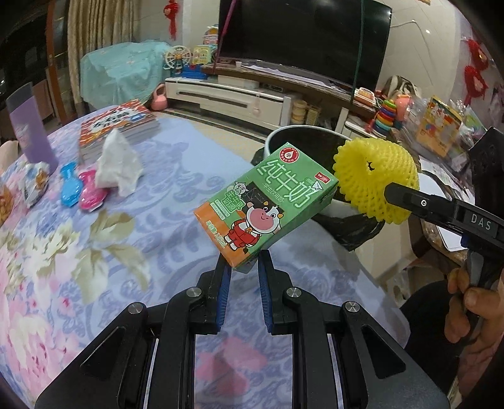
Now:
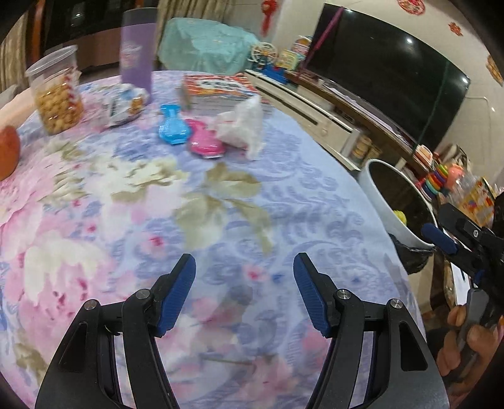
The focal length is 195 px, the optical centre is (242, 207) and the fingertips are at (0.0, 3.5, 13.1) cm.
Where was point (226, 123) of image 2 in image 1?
[99, 169]
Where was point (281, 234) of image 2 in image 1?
[156, 265]
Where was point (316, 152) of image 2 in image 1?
[205, 150]
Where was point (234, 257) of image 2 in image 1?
[117, 301]
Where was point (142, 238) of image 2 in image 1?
[58, 302]
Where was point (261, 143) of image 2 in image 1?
[138, 171]
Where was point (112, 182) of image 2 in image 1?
[36, 261]
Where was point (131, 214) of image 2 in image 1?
[49, 284]
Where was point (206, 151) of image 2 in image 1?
[89, 205]
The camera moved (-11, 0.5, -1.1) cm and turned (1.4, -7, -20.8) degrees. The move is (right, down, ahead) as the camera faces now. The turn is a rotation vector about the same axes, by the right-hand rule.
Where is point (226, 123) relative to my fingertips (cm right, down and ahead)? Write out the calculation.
Same point in image 1: (99, 169)
Lens distortion: too large to triangulate
Depth ≈ 22.7 cm
Right of the camera ≈ -1.9 cm
Down from the camera ≈ -10.5 cm
Offset = (right, down, depth) - fingertips = (-1.9, -10.5, 22.7) - (0.0, 3.5, 13.1) = (-1.9, -14.0, 9.6) cm
Between the fingers? no
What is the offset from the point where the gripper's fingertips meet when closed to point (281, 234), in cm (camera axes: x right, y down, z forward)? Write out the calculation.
Same point in image 1: (156, 265)
Lens distortion: too large to triangulate
Depth ≈ 17.8 cm
Right of the camera = (x - centre x) * depth / focal length = (281 - 242) * 17.8 / 195 = 3.6 cm
Down from the camera = (y - centre y) * depth / focal length = (234 - 207) * 17.8 / 195 = 2.5 cm
Offset = (right, down, depth) - fingertips = (3.6, 2.5, 17.8) - (0.0, 3.5, 13.1) = (3.6, -1.0, 4.7) cm
Between the fingers? no
